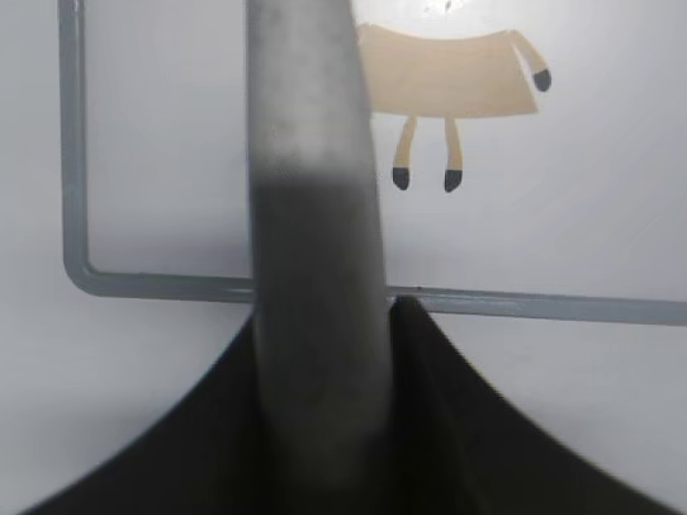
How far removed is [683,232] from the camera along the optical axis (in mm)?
189

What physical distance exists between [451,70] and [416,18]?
0.060ft

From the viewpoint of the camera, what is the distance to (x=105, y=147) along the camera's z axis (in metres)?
0.19

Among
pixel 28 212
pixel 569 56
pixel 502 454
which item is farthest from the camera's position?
pixel 28 212

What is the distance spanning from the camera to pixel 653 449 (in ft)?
0.70

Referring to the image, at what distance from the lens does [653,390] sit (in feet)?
0.68

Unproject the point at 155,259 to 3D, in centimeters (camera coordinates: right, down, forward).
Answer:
(-6.0, 0.1, 19.9)

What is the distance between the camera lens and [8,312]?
211 millimetres

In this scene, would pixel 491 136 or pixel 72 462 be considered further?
pixel 72 462

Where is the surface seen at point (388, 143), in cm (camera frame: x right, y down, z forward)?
(1.4, -3.4, 18.7)

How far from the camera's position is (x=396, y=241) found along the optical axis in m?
0.19

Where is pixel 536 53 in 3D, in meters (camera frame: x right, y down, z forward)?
(0.057, -0.060, 0.179)

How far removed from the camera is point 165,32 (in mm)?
184

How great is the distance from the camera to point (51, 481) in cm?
22.4

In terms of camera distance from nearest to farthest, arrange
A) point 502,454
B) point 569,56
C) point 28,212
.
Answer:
1. point 502,454
2. point 569,56
3. point 28,212

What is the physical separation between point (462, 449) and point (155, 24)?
16.1 cm

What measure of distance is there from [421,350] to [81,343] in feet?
0.50

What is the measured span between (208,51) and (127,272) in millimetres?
74

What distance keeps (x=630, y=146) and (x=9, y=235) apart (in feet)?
0.65

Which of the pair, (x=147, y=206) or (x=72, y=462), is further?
(x=72, y=462)

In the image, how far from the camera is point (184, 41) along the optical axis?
7.23 inches

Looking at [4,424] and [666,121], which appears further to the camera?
[4,424]

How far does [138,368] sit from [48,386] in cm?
3.2
